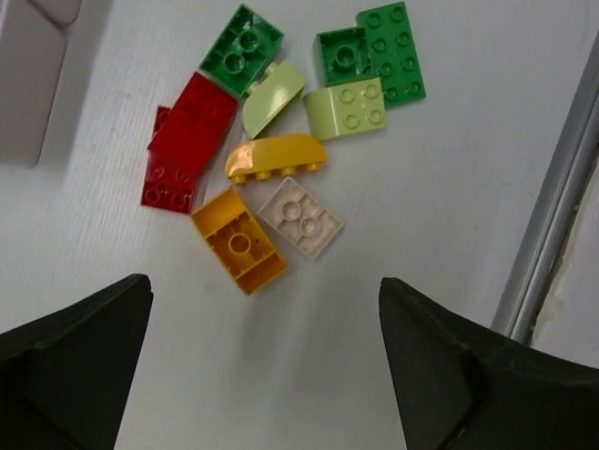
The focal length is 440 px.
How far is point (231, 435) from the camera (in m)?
0.31
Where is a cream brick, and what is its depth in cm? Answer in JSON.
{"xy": [303, 218], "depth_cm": 27.7}
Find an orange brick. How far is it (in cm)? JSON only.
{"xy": [239, 240], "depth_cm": 25.9}
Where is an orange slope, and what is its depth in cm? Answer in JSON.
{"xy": [277, 157], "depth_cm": 26.3}
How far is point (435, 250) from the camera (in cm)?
30.9
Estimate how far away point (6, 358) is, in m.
0.08
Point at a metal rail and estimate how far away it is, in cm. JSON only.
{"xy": [569, 179], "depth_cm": 31.0}
